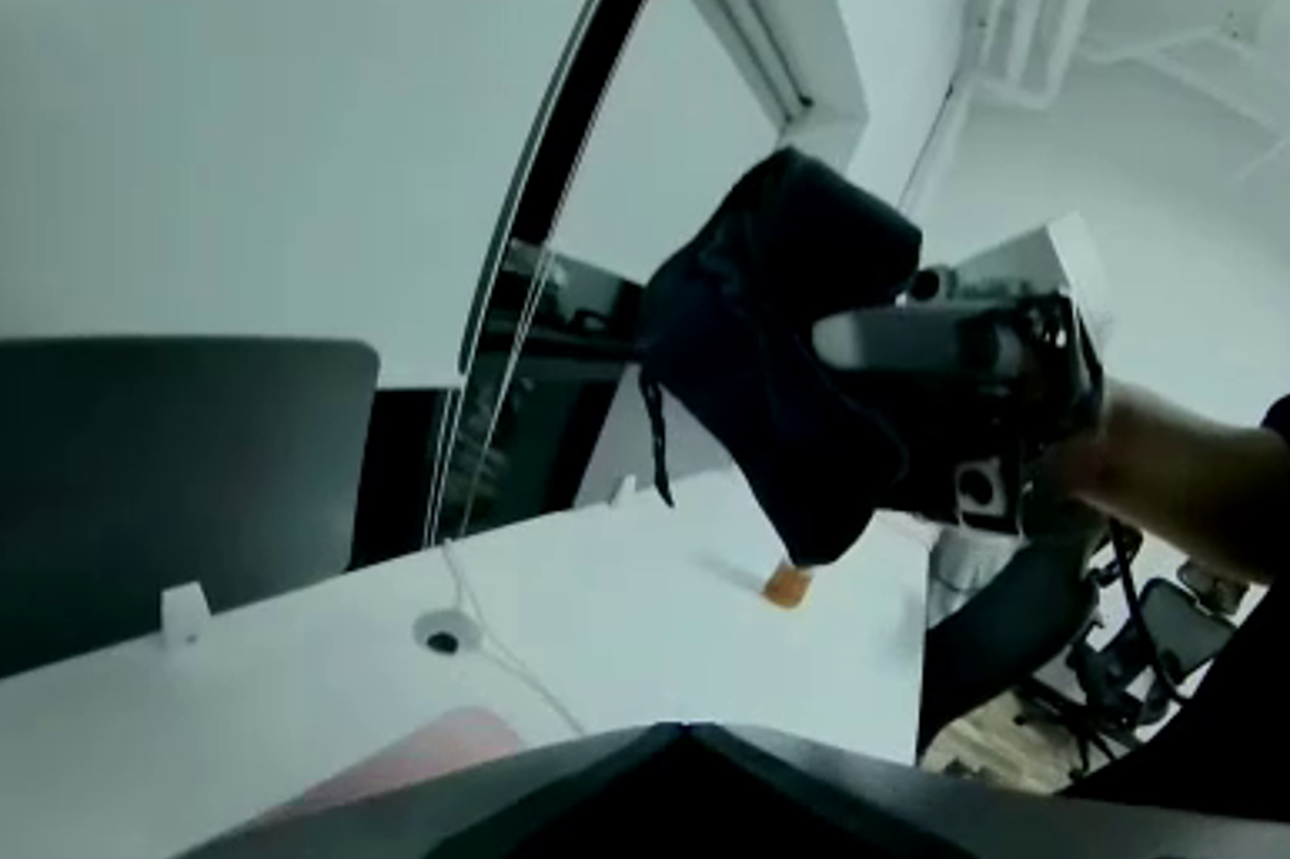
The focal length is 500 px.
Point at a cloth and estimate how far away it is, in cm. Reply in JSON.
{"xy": [780, 386], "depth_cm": 17.5}
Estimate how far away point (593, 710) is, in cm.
43.8
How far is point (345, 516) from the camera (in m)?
0.399
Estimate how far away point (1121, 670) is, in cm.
190.1
